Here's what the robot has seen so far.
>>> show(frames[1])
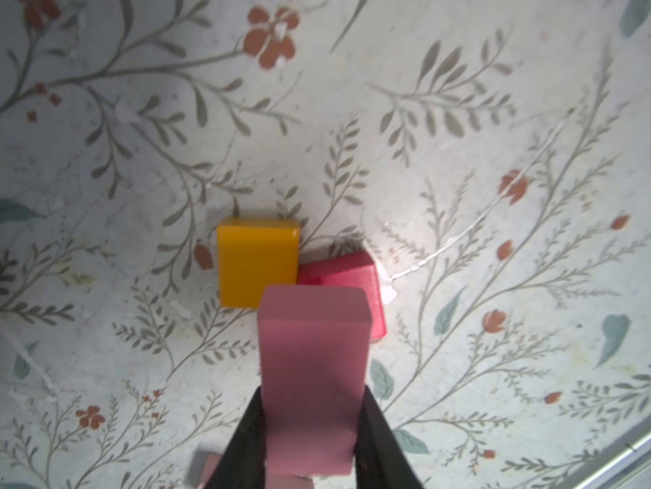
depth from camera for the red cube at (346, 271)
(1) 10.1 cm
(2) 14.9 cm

(1)

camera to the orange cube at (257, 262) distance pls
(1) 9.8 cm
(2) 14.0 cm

(1)

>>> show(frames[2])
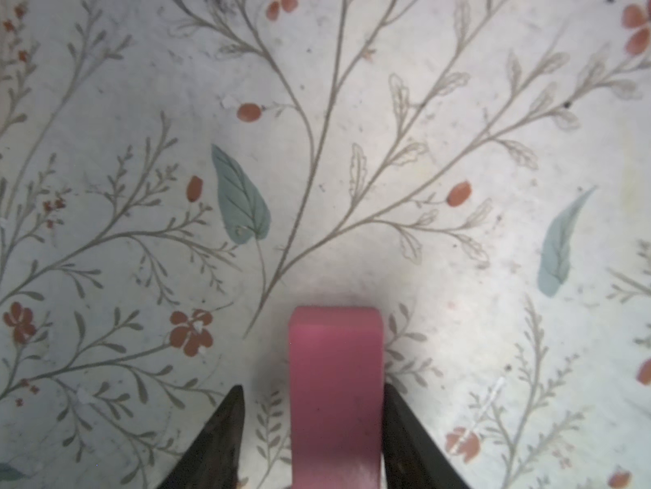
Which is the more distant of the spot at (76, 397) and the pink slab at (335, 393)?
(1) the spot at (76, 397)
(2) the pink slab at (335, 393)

(1)

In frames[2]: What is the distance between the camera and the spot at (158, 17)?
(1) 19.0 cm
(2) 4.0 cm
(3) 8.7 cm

(3)

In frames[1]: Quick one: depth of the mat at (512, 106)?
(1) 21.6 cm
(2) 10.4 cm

(2)

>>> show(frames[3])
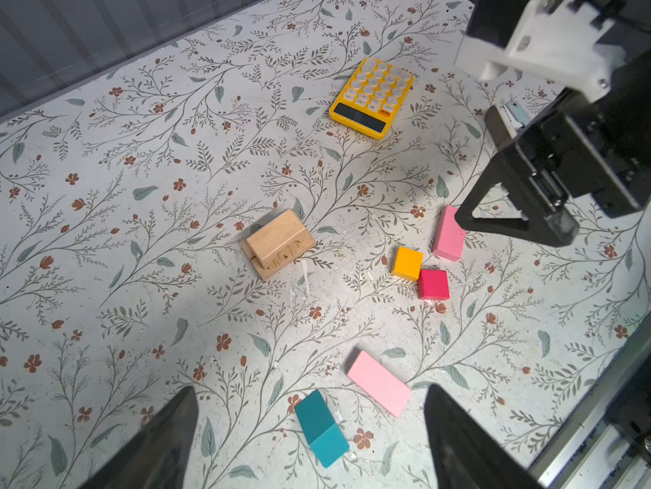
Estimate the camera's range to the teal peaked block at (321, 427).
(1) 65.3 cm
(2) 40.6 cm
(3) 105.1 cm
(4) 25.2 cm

(4)

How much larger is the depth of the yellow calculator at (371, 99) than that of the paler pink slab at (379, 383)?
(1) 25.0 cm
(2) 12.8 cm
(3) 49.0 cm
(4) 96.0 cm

(2)

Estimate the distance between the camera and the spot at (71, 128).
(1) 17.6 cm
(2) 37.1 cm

(2)

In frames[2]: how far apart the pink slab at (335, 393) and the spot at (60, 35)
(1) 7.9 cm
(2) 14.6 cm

(2)

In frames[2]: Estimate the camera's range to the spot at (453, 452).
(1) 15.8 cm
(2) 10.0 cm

(2)

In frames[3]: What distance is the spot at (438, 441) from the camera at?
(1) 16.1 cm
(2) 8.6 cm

(2)

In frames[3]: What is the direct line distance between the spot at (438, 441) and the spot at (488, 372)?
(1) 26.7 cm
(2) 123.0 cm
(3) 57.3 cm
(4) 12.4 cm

(1)

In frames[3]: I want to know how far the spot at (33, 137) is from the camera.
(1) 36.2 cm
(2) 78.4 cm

(1)

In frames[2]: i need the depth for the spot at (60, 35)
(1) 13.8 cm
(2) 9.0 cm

(2)

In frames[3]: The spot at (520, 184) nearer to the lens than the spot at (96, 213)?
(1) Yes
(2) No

(1)

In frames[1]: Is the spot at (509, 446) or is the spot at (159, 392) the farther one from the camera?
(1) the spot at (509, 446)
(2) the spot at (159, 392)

(1)

